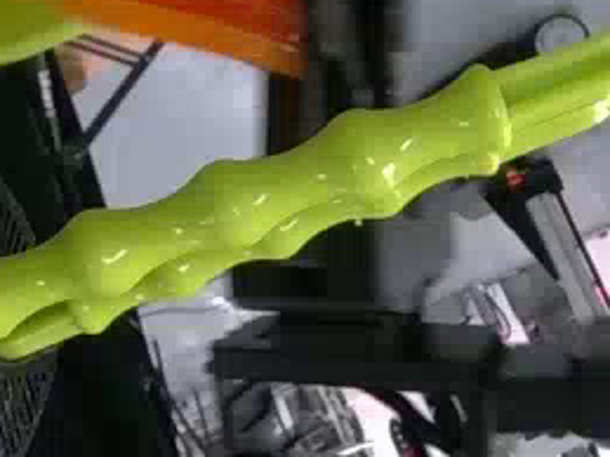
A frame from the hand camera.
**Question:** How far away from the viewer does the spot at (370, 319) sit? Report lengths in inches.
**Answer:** That's 11.6 inches.

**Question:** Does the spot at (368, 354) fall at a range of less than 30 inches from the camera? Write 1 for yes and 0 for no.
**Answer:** 1

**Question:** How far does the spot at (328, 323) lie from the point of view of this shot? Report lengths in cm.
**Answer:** Looks like 30.4 centimeters.

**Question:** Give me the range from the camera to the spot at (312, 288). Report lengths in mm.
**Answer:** Roughly 293 millimeters from the viewpoint.

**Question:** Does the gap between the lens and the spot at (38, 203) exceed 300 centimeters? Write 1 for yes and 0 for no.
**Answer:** 0

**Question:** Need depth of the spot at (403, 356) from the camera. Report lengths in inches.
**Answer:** That's 11.6 inches.

